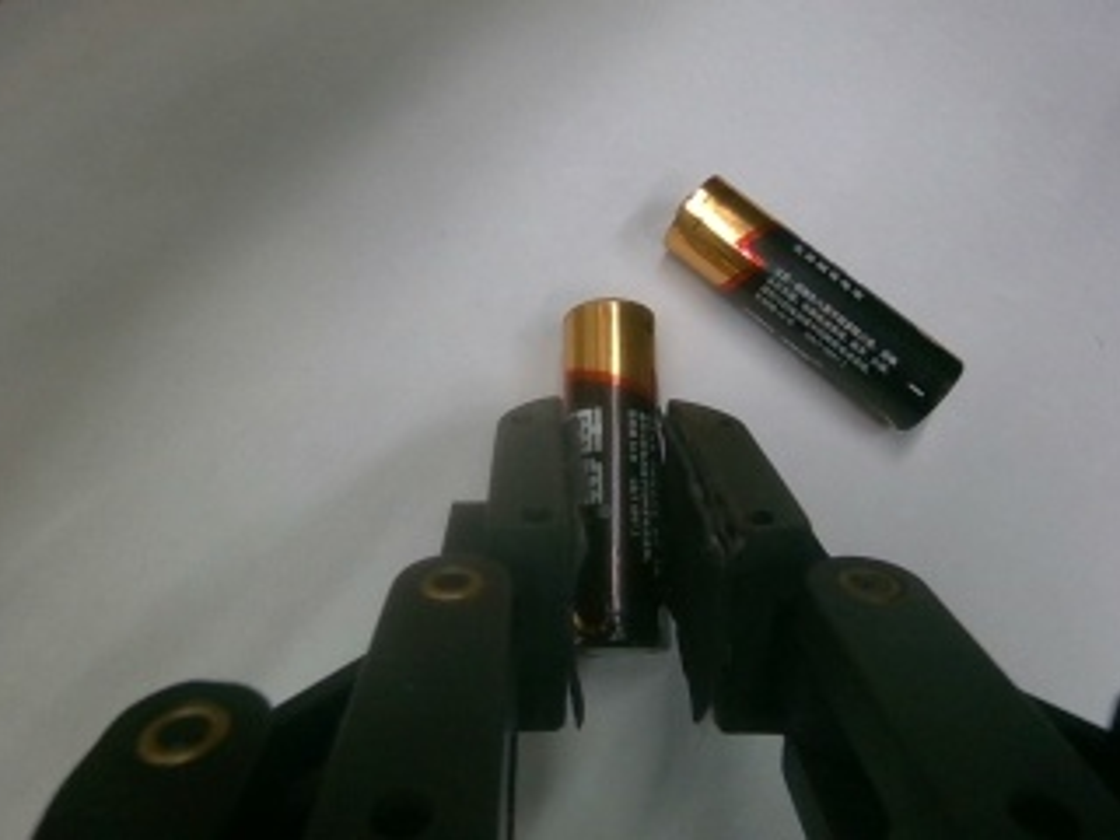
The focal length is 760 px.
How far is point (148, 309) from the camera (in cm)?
11.8
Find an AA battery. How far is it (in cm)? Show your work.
Position in the image: (789, 288)
Edge pixels: (684, 207), (936, 403)
Apparent span = sqrt((936 - 684)**2 + (403 - 207)**2) = 319 px
Physical span ~ 4.9 cm
Depth = focal length * physical span / apparent span = 760 * 4.9 / 319 = 11.7 cm
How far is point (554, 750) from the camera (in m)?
0.10
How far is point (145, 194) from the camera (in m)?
0.12
